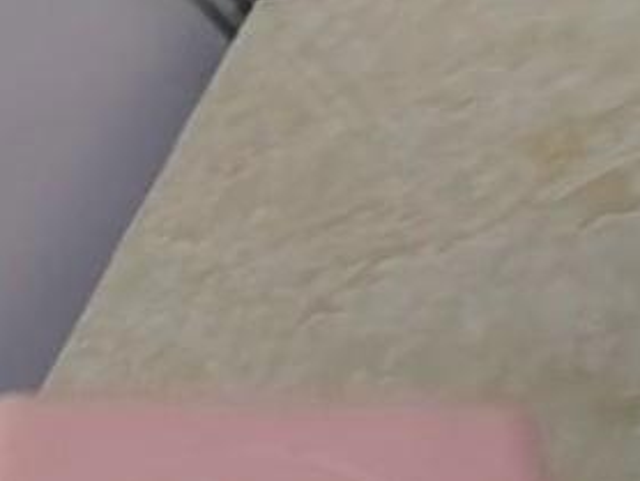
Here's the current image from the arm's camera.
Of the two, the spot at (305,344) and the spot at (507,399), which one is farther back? The spot at (305,344).
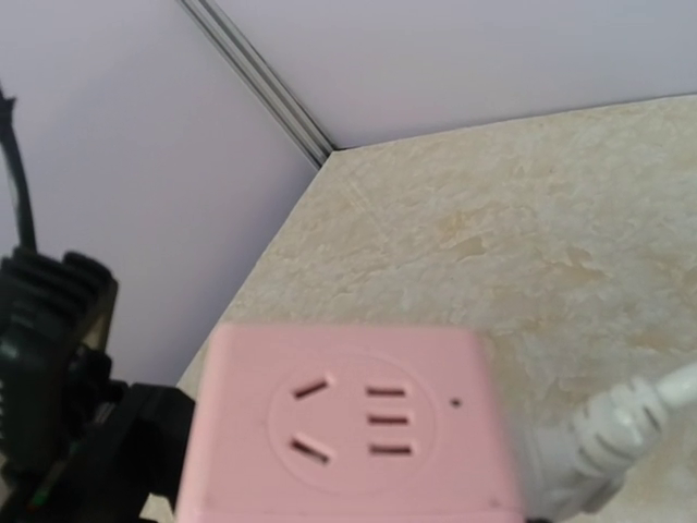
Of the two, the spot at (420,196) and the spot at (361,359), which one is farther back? The spot at (420,196).
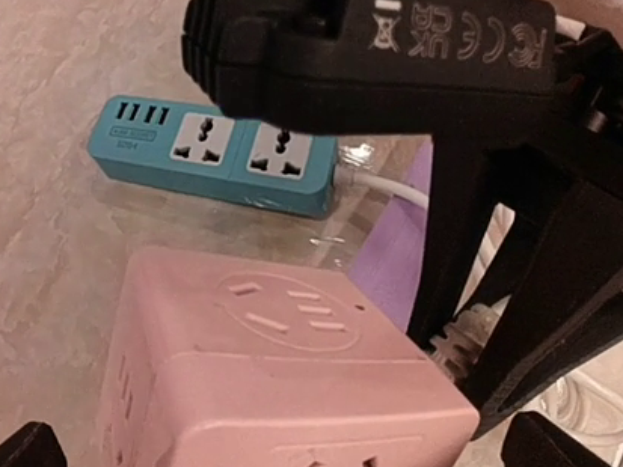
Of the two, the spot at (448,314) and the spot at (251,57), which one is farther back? The spot at (448,314).
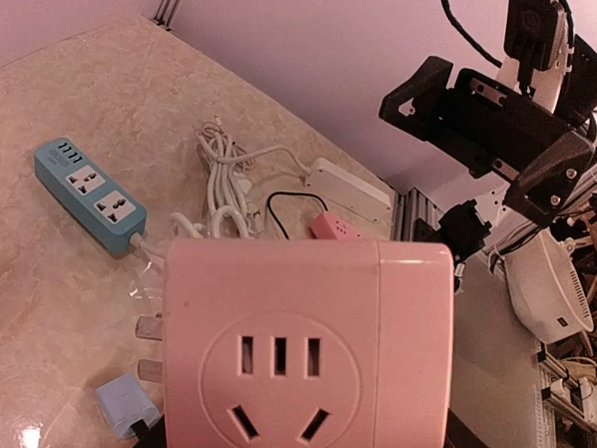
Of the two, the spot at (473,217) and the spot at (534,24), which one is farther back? The spot at (473,217).
